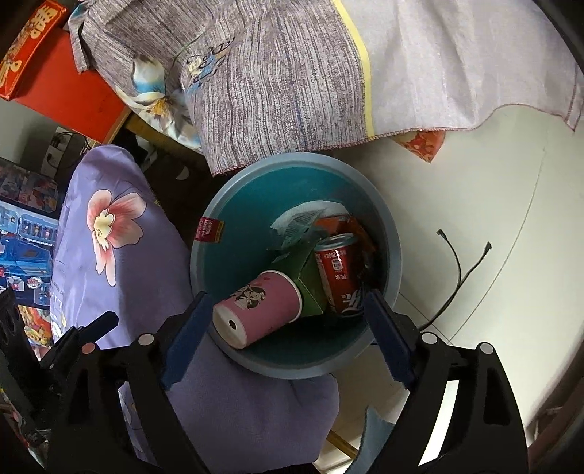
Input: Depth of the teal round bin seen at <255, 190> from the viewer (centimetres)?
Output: Estimated at 27.7 cm.
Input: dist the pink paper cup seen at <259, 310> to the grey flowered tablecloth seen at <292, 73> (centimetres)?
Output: Somewhere around 25.7 cm.
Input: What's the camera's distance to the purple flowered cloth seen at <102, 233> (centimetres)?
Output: Somewhere near 23.3 cm.
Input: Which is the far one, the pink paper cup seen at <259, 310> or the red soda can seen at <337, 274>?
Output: It's the red soda can.
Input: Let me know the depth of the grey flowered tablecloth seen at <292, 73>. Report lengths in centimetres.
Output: 20.3 cm.
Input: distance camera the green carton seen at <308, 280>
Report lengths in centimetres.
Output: Approximately 26.6 cm.
